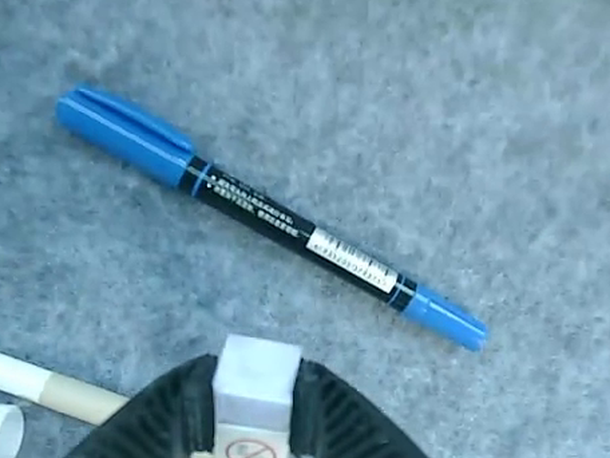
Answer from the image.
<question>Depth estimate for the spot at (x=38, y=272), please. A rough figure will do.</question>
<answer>Approximately 19 cm.</answer>
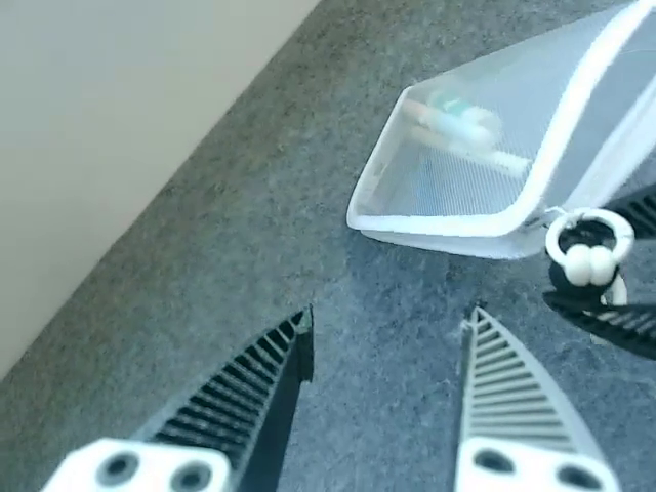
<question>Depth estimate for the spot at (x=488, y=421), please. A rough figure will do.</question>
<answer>Approximately 8 cm.</answer>
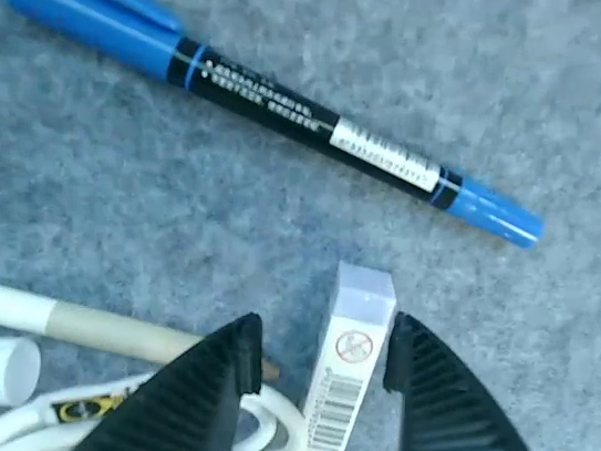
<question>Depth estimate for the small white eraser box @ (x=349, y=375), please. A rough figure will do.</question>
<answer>Approximately 14 cm.</answer>
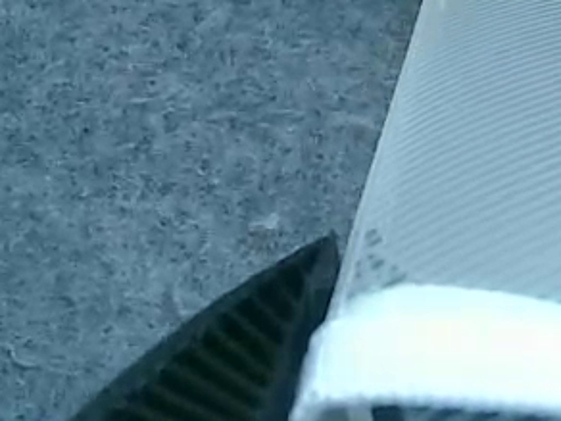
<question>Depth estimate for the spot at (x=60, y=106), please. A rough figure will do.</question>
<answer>Approximately 28 cm.</answer>
